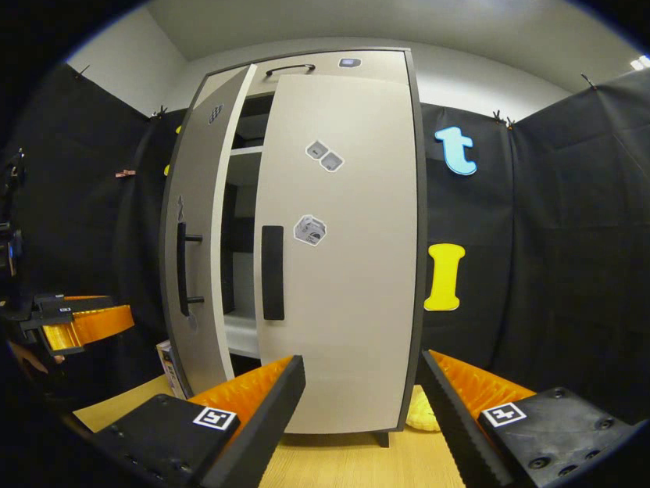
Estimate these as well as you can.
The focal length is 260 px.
[request] What's the distance to pixel (433, 327) from the camera position (cm)?
[reply] Pixel (433, 327) sits about 98.4 cm away.
[request] Give the depth of pixel (478, 303) relative to the camera. [cm]
[reply] About 95.2 cm from the camera.
[request] So is pixel (249, 168) further from the camera than 33 cm, would you say?
[reply] Yes
[request] Quick one: pixel (564, 217) nearer the lens than pixel (473, 415)?
[reply] No
[request] Estimate the camera's range to pixel (516, 176). [cm]
[reply] Approximately 89.8 cm.
[request] Range to pixel (203, 84) (cm)?
[reply] About 48.8 cm from the camera.
[request] Any idea how far pixel (203, 84) is from pixel (249, 168) (cm)?
[reply] roughly 33.4 cm
